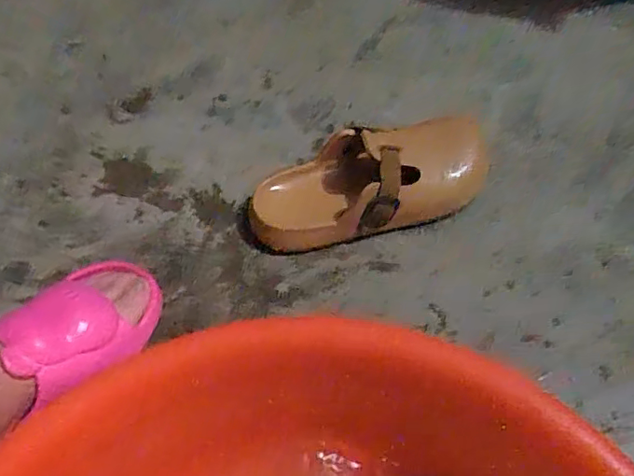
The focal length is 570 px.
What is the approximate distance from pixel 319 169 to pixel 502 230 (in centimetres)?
19.2

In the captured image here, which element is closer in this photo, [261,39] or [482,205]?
[482,205]

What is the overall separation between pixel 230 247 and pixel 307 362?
0.229 meters

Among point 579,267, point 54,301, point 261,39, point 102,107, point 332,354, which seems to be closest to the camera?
point 332,354

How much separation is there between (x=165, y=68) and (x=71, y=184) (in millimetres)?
187

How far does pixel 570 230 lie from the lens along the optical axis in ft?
1.853

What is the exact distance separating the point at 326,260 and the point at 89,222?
0.260m

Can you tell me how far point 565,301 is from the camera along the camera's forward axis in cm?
52.4

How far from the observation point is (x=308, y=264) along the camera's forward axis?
56.5 centimetres

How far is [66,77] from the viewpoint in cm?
73.4

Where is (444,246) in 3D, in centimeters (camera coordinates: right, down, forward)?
(12.4, 0.9, 55.5)

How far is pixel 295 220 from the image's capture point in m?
0.568

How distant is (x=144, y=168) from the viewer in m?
0.656

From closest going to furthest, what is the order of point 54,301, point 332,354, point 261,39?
1. point 332,354
2. point 54,301
3. point 261,39

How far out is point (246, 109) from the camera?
0.685 meters

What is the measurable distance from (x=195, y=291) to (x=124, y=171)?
185mm

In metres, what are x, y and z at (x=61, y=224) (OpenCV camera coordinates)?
(-0.273, -0.014, 0.606)

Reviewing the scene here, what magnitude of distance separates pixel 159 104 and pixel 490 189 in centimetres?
41.4

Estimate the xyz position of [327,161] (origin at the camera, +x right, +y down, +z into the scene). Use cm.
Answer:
(1.1, -7.7, 57.3)

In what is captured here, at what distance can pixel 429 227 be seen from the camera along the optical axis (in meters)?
0.575

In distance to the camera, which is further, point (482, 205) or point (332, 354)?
point (482, 205)

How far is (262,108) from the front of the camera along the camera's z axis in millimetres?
683

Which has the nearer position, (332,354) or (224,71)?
(332,354)
